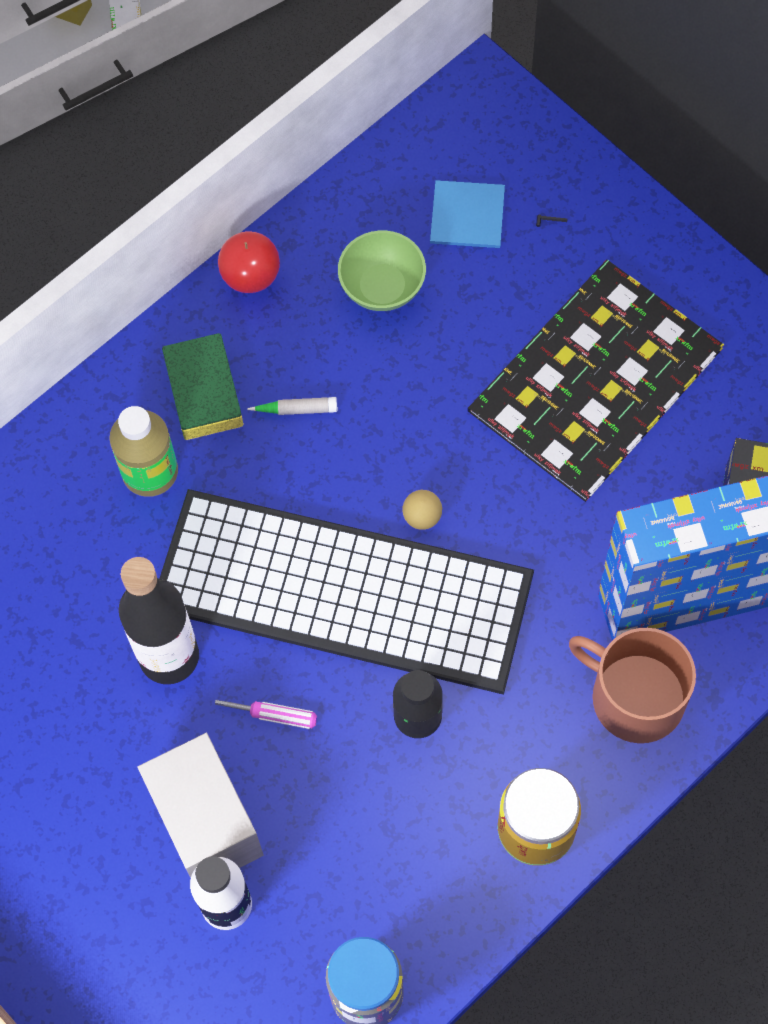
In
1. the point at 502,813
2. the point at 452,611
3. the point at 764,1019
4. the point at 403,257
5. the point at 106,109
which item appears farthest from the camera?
the point at 106,109

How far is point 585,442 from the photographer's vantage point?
6.739 feet

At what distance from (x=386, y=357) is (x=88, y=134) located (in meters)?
1.092

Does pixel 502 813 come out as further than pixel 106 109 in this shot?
No

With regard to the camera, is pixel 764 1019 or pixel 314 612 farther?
pixel 764 1019

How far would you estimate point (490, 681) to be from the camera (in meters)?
1.956

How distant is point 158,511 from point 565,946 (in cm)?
87.5

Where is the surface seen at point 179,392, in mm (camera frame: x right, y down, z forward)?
(-208, -122, 2060)

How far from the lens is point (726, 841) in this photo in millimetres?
2597

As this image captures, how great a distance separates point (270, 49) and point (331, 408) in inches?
46.01

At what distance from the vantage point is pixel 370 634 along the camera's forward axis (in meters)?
1.976

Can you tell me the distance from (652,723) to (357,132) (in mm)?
742

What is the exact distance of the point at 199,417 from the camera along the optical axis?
2.049m

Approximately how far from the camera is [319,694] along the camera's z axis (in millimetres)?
1969

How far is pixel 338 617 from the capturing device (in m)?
1.980

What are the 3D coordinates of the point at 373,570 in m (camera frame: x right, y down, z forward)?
(-0.010, 0.058, 1.998)

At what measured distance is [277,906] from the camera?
1.891 m
